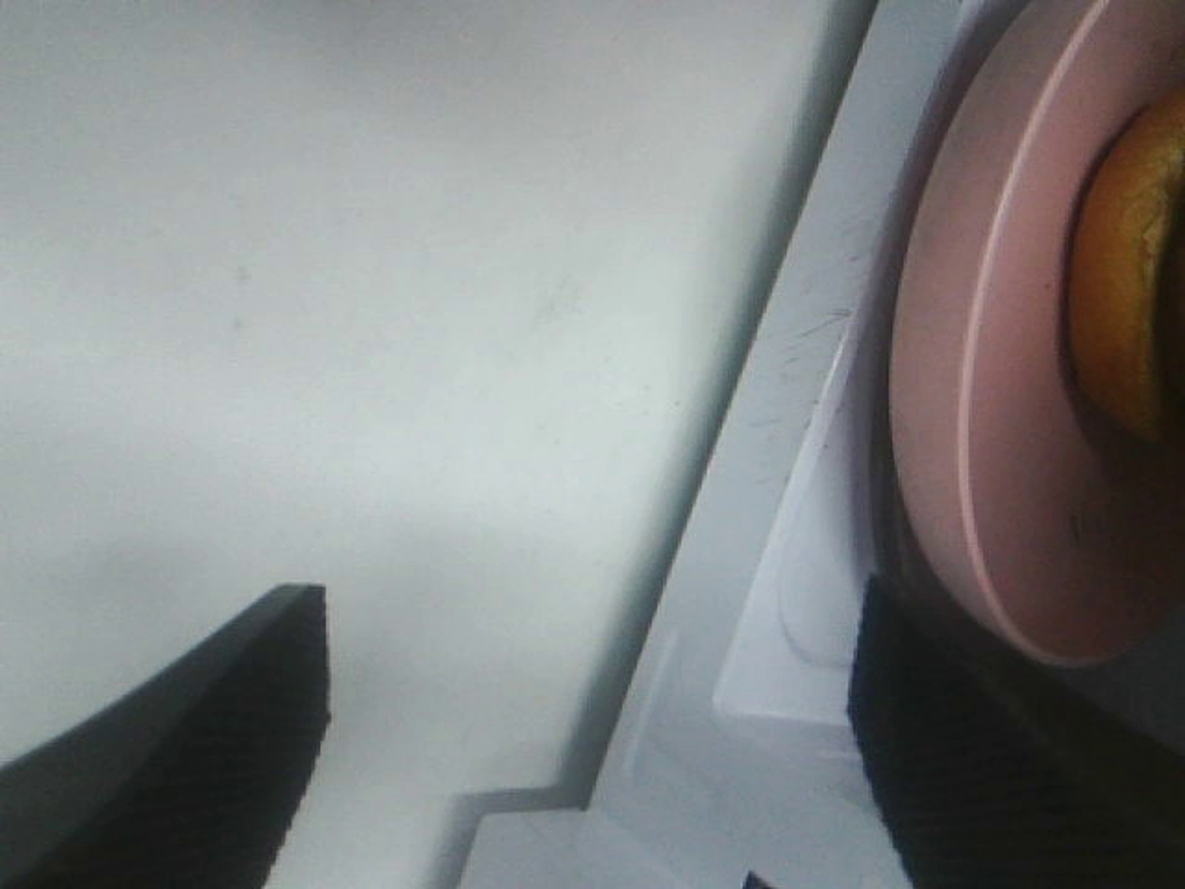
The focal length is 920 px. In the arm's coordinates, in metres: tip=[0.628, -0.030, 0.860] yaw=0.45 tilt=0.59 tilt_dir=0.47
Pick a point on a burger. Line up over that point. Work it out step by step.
Burger: at (1137, 262)
Where the gripper would land: (309, 405)
Gap right in the picture ≈ 0.213 m
Gap up in the picture ≈ 0.021 m
Picture right, in the arm's axes = (cos(yaw), sin(yaw)) = (cos(0.45), sin(0.45)) = (0.900, 0.435)
Picture up, in the arm's axes = (-sin(yaw), cos(yaw)) = (-0.435, 0.900)
Move = gap right · picture right + gap up · picture up = 0.213 · (0.900, 0.435) + 0.021 · (-0.435, 0.900) = (0.183, 0.112) m
New position = tip + move = (0.628, -0.030) + (0.183, 0.112) = (0.811, 0.082) m
Distance to move = √(0.183² + 0.112²) = 0.215 m
Lined up before moving (within 0.02 m)? 0.215 ≥ 0.02, so no
